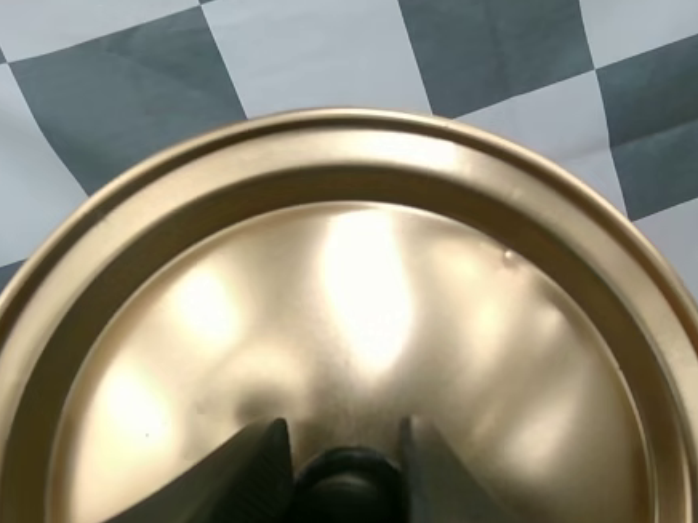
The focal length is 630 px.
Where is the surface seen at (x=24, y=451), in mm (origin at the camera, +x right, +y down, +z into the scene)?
(-73, 43, 146)

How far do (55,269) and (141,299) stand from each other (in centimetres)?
2.0

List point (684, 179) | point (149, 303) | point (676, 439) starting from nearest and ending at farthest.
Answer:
point (676, 439)
point (149, 303)
point (684, 179)

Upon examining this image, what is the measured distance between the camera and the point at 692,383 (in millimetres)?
129

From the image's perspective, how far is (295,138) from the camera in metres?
0.149

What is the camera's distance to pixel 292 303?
150mm

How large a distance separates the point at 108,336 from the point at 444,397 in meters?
0.081

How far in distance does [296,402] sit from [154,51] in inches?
18.50

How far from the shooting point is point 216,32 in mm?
541

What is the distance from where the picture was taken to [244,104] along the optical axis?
557 millimetres

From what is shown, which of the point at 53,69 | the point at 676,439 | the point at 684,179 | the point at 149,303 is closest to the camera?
the point at 676,439

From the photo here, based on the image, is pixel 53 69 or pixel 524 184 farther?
pixel 53 69

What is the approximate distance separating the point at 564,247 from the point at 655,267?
21 mm

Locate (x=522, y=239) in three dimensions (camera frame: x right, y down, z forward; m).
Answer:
(0.041, -0.005, 0.145)

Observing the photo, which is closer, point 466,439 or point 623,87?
point 466,439

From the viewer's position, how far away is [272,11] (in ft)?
1.770

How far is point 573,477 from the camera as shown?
137 mm

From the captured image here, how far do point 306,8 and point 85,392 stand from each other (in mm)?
460

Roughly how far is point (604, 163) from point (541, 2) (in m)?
0.162

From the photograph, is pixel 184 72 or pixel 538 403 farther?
pixel 184 72

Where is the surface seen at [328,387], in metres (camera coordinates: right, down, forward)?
(-0.004, 0.029, 0.144)

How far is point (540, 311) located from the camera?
5.70 inches

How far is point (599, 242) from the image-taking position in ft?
0.454
